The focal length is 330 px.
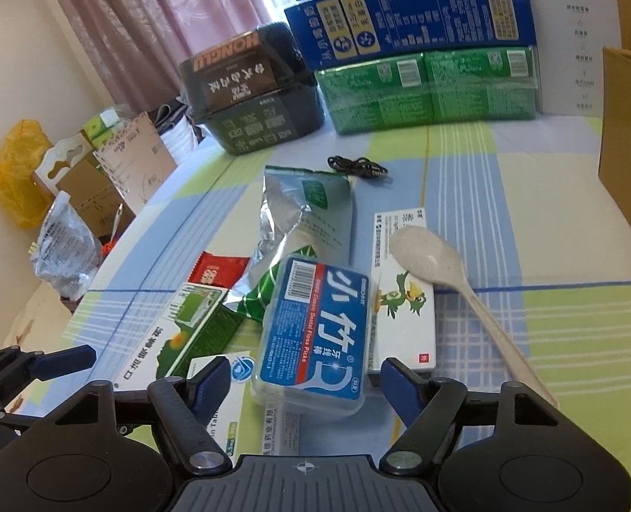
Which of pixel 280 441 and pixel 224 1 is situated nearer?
pixel 280 441

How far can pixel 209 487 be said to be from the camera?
45 millimetres

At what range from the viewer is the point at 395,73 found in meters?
0.339

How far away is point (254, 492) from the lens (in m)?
0.045

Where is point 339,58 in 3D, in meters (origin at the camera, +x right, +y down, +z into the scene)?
(0.029, -0.236, 0.350)

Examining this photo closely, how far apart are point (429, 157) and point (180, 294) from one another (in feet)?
0.902

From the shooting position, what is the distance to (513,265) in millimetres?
205

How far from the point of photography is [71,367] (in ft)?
0.614

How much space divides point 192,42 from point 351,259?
145.9 cm

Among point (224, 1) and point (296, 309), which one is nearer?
point (296, 309)

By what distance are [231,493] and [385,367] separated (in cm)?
8.6

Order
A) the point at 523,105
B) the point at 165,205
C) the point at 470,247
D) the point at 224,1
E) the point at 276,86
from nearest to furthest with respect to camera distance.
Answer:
the point at 470,247 → the point at 523,105 → the point at 276,86 → the point at 165,205 → the point at 224,1

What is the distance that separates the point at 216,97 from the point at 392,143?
0.238 metres

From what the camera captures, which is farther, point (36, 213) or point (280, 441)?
point (36, 213)

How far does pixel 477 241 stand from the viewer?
9.09 inches

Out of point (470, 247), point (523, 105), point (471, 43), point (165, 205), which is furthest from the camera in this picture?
point (165, 205)

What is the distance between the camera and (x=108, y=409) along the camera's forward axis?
0.064 m

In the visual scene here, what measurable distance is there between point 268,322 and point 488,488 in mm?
133

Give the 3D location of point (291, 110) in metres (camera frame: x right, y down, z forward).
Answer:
(-0.031, -0.198, 0.426)

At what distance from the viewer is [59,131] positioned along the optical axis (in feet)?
4.277

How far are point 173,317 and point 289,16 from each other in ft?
1.140

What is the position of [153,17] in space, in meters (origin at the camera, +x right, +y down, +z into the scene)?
(-0.696, -1.080, 1.083)

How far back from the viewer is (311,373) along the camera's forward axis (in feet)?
0.488
